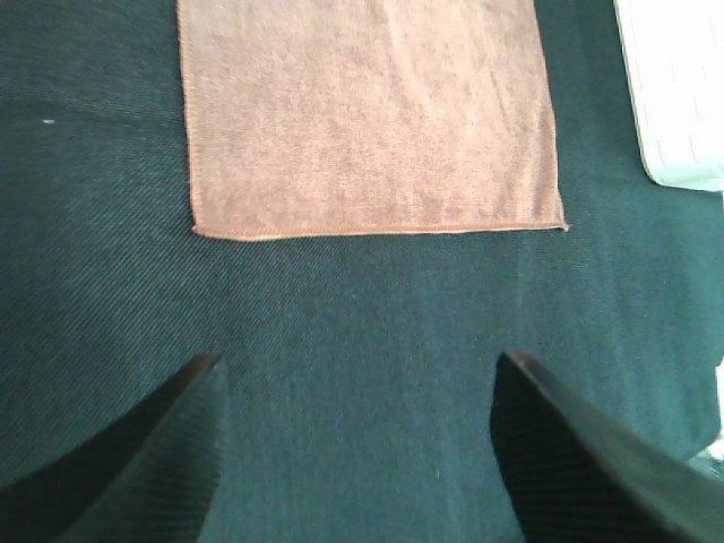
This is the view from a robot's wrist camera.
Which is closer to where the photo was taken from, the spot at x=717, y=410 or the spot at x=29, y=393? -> the spot at x=29, y=393
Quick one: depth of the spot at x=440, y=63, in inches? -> about 16.0 inches
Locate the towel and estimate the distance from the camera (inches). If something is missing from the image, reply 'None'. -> x=368, y=113, 13.8 inches
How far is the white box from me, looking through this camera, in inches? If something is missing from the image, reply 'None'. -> about 23.4 inches
